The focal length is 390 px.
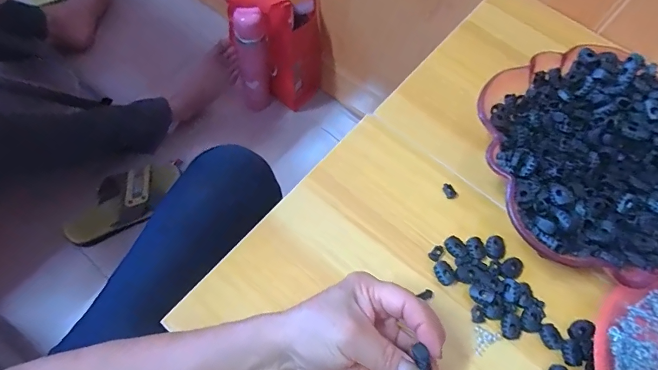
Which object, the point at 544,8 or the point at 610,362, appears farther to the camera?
the point at 544,8

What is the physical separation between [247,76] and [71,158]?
43.0 centimetres

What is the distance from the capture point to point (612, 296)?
34.1cm

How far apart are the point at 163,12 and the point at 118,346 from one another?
1.200m

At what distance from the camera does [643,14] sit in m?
0.476

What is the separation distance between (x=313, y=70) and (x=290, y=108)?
0.379ft

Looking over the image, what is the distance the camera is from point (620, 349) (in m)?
0.341

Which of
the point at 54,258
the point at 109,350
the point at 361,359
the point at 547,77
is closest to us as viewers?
the point at 361,359

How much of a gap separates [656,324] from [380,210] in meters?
0.265

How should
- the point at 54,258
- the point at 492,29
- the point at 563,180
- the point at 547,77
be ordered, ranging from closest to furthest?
the point at 563,180
the point at 547,77
the point at 492,29
the point at 54,258

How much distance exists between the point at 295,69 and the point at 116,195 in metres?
0.507

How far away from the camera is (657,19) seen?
1.539 ft

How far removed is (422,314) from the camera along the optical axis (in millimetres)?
270

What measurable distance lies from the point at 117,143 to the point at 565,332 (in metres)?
0.910

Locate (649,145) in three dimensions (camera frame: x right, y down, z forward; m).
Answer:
(0.319, -0.039, 0.396)

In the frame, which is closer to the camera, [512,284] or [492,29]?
[512,284]

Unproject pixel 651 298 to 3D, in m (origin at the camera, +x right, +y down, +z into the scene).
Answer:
(0.294, 0.103, 0.363)

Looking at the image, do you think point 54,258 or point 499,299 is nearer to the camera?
point 499,299

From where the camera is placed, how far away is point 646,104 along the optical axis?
1.308 feet

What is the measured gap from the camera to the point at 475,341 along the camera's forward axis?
1.130 feet

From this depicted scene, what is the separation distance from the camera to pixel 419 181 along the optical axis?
15.98 inches

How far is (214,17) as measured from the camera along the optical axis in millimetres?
1358

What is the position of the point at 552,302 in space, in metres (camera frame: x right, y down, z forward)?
(0.209, 0.110, 0.370)
